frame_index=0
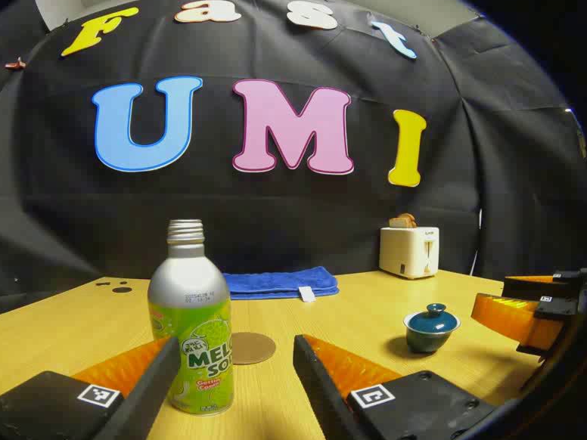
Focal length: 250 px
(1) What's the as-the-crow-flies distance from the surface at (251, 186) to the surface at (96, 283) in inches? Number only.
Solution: 21.2
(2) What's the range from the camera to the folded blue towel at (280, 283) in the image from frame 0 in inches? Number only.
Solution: 22.8
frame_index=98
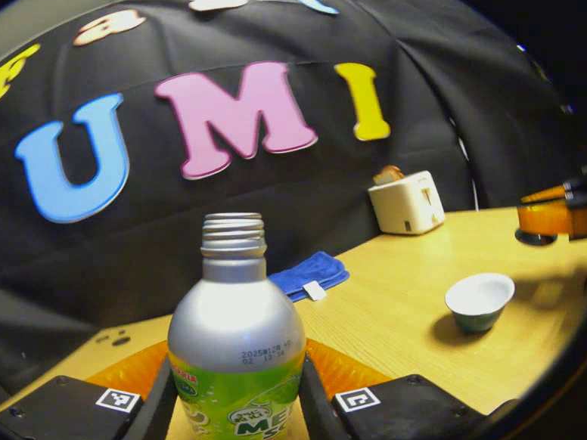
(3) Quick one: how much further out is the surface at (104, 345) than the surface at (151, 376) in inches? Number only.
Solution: 11.4
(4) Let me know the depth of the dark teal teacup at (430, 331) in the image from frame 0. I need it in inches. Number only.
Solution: 8.5
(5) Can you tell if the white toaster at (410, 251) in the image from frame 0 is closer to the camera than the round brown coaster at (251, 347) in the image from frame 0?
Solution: nope
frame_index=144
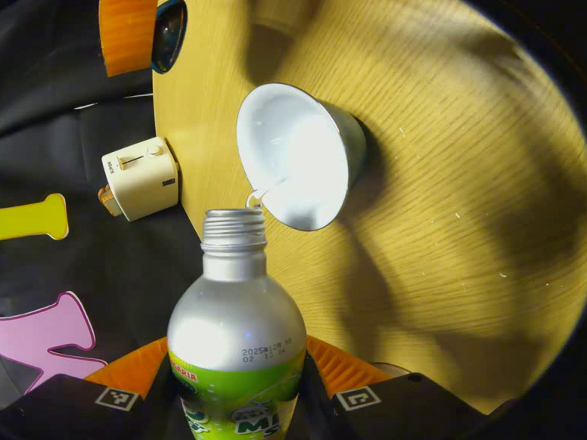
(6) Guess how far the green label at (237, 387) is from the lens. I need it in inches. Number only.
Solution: 2.8
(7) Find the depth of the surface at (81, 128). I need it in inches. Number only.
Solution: 20.9
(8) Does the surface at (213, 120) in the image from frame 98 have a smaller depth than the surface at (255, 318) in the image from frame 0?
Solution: nope
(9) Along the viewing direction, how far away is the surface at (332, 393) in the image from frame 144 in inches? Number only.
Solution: 2.8
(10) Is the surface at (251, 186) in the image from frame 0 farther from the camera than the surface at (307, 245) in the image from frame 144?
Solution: yep
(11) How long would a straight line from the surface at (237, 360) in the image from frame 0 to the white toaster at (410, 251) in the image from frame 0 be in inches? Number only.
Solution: 23.4
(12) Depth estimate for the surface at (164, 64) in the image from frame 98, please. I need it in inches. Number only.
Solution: 16.4
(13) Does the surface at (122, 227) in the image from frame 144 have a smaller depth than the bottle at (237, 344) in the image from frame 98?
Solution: nope
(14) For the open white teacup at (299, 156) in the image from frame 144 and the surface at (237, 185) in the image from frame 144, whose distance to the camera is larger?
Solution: surface at (237, 185) in the image from frame 144
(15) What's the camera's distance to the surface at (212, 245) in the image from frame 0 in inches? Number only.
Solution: 24.2
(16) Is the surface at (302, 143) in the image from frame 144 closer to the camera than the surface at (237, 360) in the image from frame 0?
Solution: yep
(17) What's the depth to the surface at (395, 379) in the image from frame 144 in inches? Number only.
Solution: 2.8
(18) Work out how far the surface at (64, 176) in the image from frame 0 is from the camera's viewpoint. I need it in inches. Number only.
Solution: 17.1
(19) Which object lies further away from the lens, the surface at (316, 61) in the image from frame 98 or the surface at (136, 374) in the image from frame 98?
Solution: surface at (316, 61) in the image from frame 98
